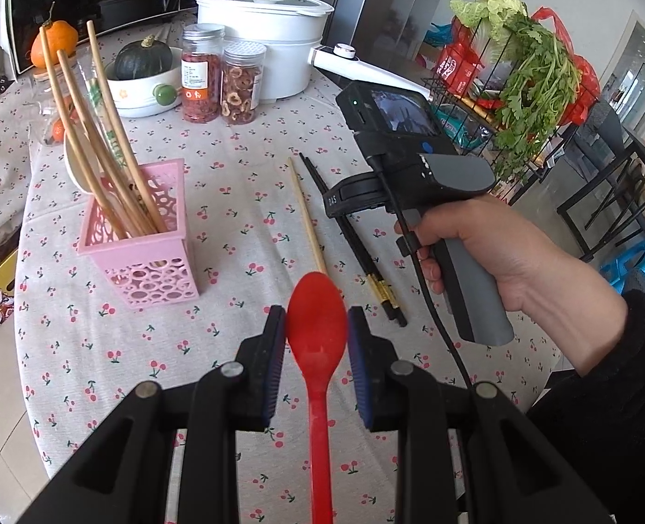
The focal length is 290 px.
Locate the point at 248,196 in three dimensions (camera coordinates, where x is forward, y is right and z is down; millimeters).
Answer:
(310, -84, -73)

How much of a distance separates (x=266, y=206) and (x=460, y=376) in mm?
276

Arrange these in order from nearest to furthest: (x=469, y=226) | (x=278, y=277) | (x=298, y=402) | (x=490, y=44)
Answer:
(x=469, y=226), (x=298, y=402), (x=278, y=277), (x=490, y=44)

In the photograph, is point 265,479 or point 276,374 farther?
point 265,479

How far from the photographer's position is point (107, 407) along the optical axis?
6.29 inches

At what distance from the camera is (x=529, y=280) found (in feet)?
0.47

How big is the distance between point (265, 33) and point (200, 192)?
247 mm

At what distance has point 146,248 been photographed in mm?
151

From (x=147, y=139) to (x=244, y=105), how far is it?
149 millimetres

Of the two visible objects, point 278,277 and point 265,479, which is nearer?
point 265,479

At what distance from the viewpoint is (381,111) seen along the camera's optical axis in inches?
6.99

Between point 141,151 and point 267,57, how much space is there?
8.83 inches

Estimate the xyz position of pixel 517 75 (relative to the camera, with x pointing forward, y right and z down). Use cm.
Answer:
(25.3, 26.8, -24.4)

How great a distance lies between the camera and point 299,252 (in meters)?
0.29

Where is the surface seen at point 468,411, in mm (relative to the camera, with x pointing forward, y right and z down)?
(65, 41, 43)

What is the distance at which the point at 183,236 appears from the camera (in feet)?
0.51

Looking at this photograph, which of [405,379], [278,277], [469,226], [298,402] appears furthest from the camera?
[278,277]

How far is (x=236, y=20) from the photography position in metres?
0.27

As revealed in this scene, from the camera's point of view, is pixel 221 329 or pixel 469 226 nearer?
pixel 469 226

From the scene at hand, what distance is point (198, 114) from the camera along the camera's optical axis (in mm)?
345

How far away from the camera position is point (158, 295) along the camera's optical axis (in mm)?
207

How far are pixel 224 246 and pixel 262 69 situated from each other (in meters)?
0.26

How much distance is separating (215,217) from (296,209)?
91mm
